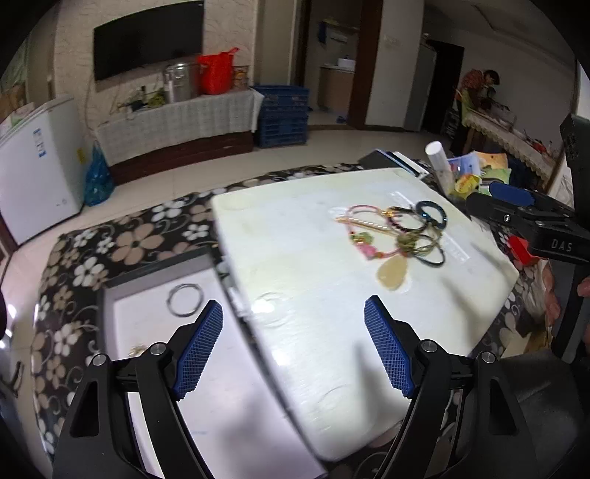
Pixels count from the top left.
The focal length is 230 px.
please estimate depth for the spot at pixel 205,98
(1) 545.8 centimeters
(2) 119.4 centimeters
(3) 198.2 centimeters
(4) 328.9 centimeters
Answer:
2
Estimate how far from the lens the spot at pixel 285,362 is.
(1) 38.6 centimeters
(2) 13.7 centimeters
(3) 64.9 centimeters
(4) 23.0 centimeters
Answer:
2
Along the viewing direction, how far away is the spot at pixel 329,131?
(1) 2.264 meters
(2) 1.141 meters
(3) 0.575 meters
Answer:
1
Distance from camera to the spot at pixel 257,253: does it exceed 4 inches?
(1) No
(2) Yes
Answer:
2
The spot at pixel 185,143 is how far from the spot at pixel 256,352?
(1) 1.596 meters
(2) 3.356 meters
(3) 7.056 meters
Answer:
1
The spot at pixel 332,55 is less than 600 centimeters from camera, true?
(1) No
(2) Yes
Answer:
2
